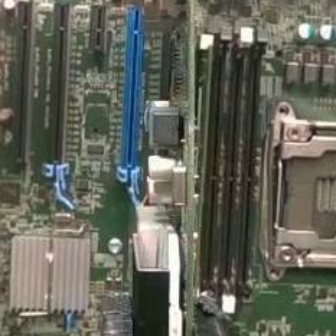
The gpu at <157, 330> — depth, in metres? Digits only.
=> 0.127
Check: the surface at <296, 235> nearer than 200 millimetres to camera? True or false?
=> false
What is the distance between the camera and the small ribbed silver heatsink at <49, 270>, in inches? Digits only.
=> 12.7
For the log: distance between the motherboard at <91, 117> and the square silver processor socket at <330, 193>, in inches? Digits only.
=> 5.7
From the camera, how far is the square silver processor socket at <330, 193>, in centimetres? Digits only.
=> 33.5
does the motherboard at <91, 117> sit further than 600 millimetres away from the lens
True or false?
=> false
